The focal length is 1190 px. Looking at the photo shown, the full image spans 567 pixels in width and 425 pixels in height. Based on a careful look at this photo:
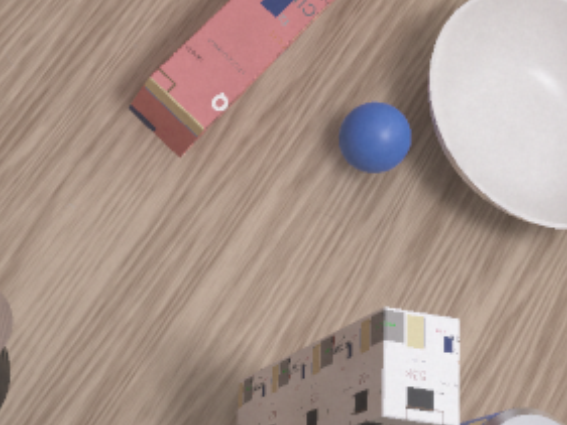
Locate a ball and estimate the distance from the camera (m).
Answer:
[374, 137], 0.705 m

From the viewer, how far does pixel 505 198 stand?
2.496ft

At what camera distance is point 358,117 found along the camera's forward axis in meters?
0.712

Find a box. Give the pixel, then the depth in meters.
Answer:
[269,13], 0.696 meters

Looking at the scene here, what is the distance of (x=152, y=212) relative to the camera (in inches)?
26.78

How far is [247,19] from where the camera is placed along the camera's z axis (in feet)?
2.261

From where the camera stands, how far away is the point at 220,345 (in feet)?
2.203

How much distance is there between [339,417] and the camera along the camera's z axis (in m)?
0.534

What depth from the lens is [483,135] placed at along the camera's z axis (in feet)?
2.555
